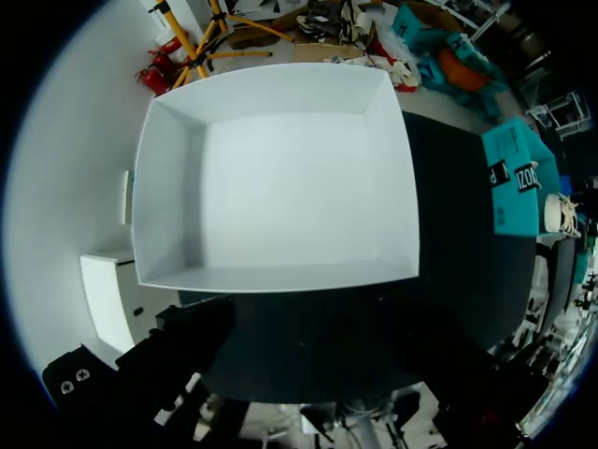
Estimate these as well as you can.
> Give me the depth of the white box at (281, 275). No need to be exact. Don't use digits.
two hundred seventy-six millimetres
> What's the depth to the spot at pixel (450, 167)? No need to be exact. Don't use digits.
three hundred forty-six millimetres
> Is the spot at pixel (373, 142) less than 200 millimetres from the camera?
no
